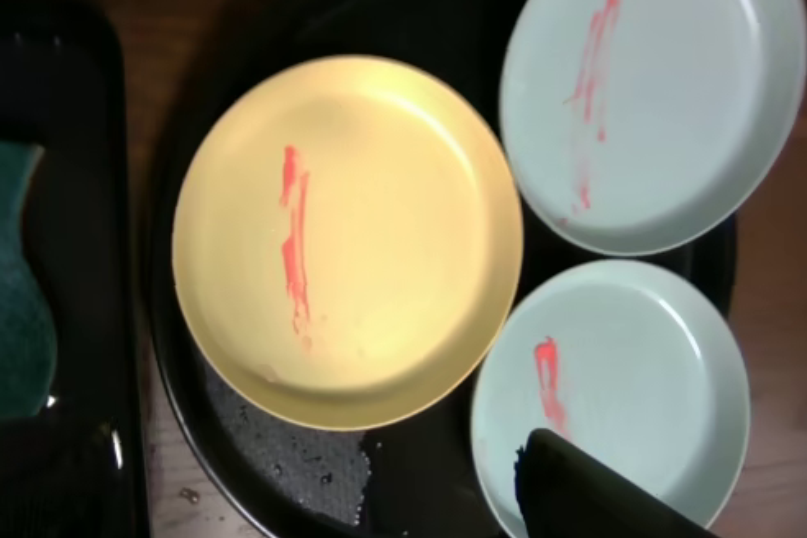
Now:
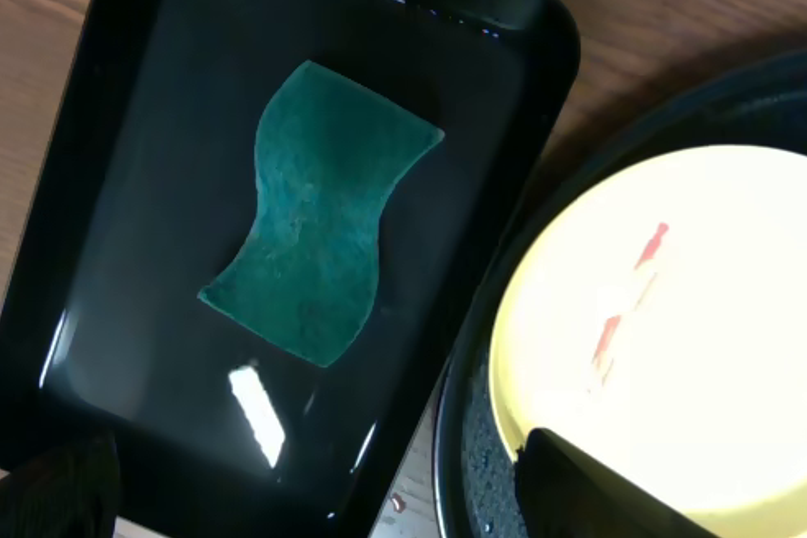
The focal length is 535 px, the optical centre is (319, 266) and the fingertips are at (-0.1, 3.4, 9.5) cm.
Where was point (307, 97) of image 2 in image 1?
out of view
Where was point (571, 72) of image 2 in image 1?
[119, 53]
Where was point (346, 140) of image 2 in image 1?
out of view
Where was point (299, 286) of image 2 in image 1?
out of view
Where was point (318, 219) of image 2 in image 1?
out of view
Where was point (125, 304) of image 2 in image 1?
out of view
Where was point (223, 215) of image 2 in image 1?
out of view
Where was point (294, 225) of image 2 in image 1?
out of view
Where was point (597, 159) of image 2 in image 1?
[197, 118]
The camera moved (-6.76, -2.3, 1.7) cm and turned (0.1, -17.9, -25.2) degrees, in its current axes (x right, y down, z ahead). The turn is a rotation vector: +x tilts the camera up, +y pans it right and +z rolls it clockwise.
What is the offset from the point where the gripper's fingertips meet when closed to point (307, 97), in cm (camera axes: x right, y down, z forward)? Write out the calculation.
Same point in image 1: out of view, so can't triangulate
Depth ≈ 22.3 cm
Right of the camera = (x − centre x) × depth ÷ focal length = (307 − 319) × 22.3 ÷ 535 = -0.5 cm
Down from the camera = (y − centre y) × depth ÷ focal length = (97 − 266) × 22.3 ÷ 535 = -7.0 cm
From the fingertips = (right, down, depth) − fingertips = (-0.5, -7.0, 22.3) − (-0.1, 3.4, 9.5) = (-0.4, -10.4, 12.8) cm
Is that point where the fingertips would close? no
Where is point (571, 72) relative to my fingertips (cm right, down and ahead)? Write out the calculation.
Same point in image 1: (119, 53)
Lens distortion: small
With the camera's turn undone = (119, 53) rotated by (-0.1, 17.9, 25.2) degrees = (393, 35)
Parallax in x = 393 − 571 = -178 px
Pixels from centre = 393 − 319 = 74 px
Depth = (focal length × move right − pixels from centre × move ahead) ÷ parallax = (535 × (-6.76) − 74 × 1.7) ÷ (-178) = (-3616.6 − 125.8) ÷ (-178) = -3742.4 ÷ (-178) = 21.0 cm
Right of the camera ≈ 10.1 cm
Down from the camera ≈ -7.7 cm
From the fingertips = (right, down, depth) − fingertips = (10.1, -7.7, 21.0) − (-0.1, 3.4, 9.5) = (10.2, -11.1, 11.5) cm
Is that point where the fingertips would close? no
